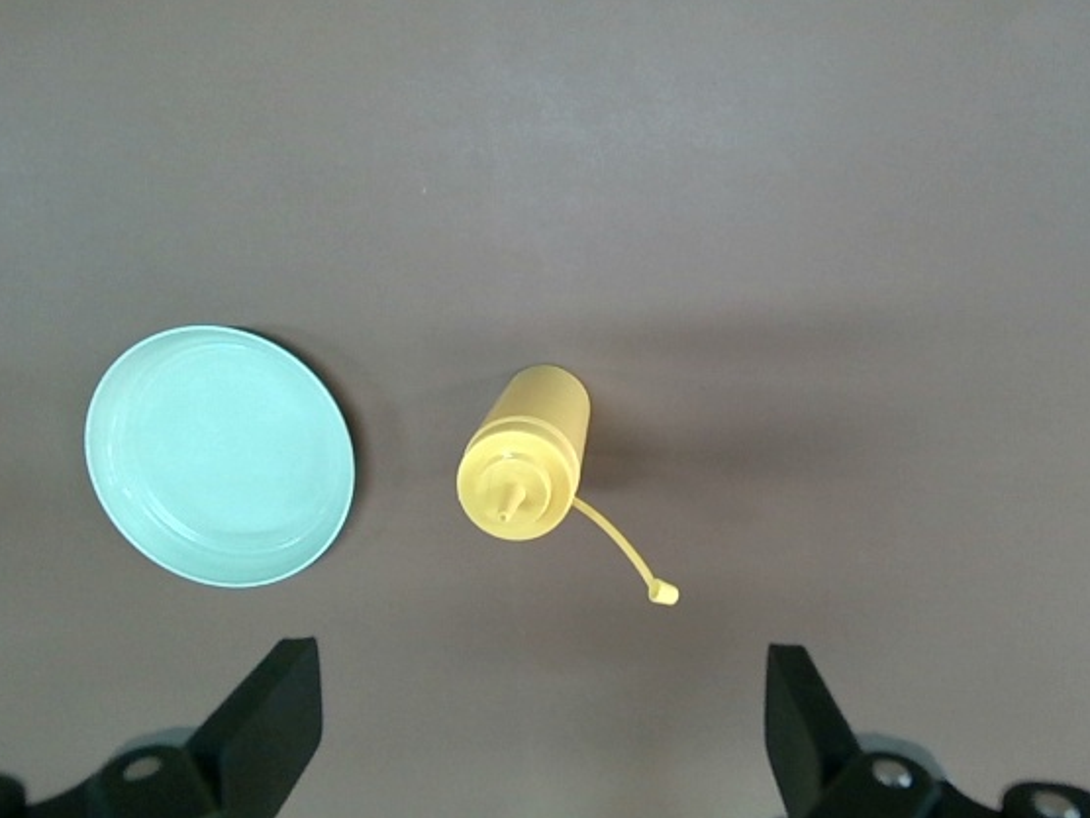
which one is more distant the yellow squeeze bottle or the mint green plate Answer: mint green plate
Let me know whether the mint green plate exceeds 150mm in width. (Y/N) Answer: Y.
